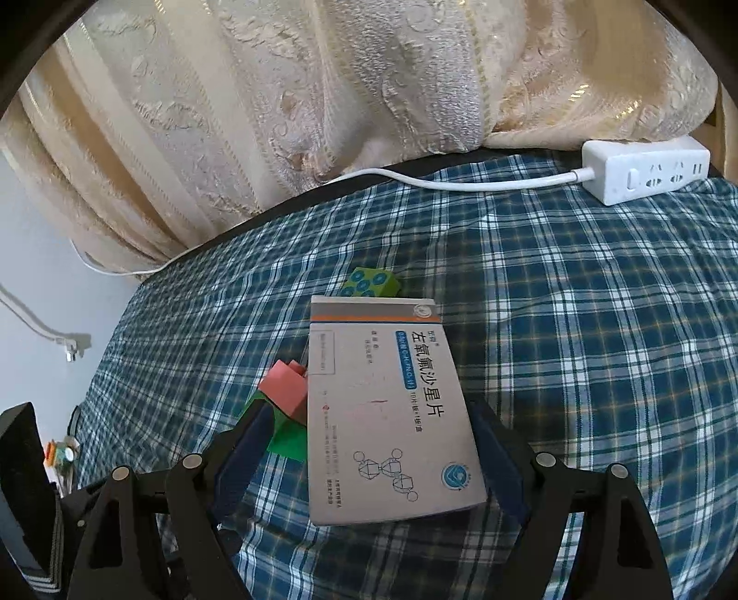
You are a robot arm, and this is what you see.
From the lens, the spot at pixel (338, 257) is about 23.2 centimetres away.
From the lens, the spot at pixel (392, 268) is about 19.6 centimetres away.
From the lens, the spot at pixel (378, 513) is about 7.9 centimetres away.
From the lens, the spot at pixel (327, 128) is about 24.3 centimetres away.
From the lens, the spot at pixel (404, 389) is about 10.9 centimetres away.
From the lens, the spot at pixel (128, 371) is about 32.6 centimetres away.
